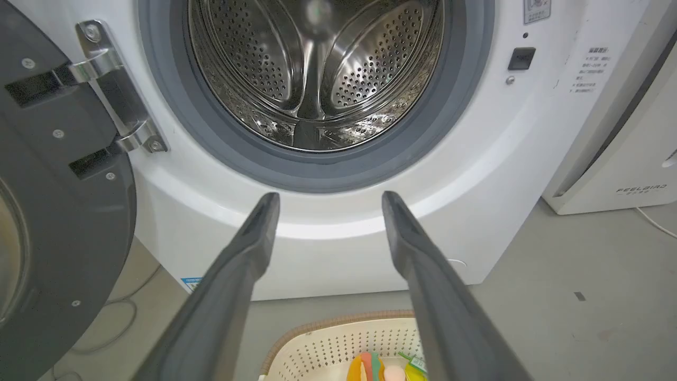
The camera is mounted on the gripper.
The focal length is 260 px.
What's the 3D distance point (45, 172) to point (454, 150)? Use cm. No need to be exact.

42 cm.

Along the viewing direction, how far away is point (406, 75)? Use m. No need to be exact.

0.62 m.

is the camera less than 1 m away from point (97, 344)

Yes.

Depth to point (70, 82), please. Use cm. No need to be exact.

21 cm.

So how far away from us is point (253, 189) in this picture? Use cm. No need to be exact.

36 cm.

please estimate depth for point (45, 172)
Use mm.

213 mm.

